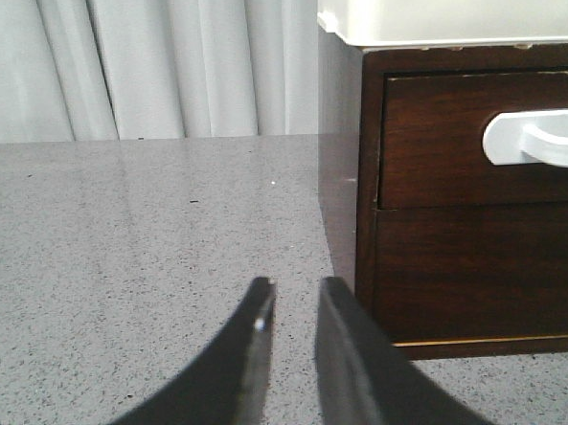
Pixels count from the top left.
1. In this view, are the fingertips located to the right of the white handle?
Nope
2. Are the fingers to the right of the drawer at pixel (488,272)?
Nope
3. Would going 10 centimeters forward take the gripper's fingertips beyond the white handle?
Nope
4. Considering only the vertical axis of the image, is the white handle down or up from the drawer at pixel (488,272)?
Up
